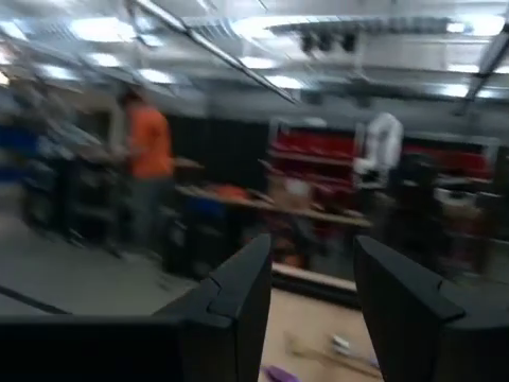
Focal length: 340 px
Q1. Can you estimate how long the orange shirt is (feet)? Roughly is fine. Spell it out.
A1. Two feet.

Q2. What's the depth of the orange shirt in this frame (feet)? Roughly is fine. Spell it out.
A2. Eleven feet.

